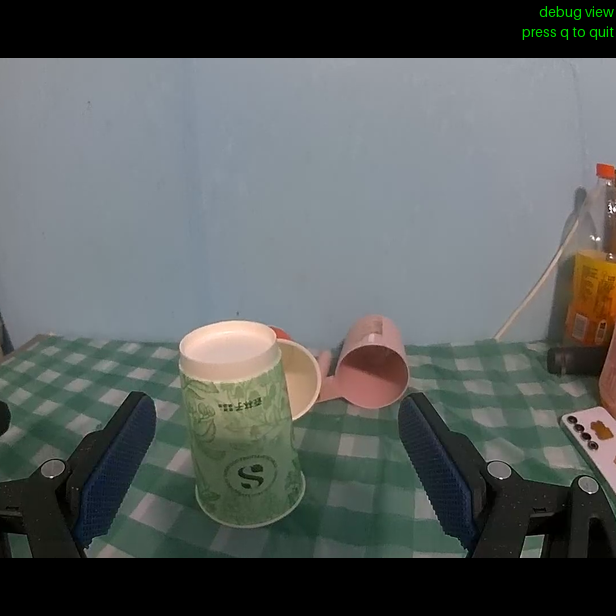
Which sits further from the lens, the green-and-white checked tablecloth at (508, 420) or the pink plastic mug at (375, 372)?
pink plastic mug
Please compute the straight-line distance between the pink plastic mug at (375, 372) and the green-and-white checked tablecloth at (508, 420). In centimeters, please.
16.0
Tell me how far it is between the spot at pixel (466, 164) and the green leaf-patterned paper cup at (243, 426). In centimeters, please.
39.8
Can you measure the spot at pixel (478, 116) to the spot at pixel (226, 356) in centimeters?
41.6
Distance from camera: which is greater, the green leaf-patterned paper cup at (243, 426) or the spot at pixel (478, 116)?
spot at pixel (478, 116)
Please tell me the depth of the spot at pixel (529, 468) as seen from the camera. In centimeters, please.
23.3
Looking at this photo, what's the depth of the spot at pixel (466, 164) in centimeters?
38.7
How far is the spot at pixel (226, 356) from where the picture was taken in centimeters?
18.4
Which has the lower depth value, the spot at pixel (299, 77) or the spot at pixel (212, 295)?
spot at pixel (299, 77)
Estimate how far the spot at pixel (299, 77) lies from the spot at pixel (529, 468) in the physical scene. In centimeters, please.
48.2
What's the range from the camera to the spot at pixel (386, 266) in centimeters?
44.3
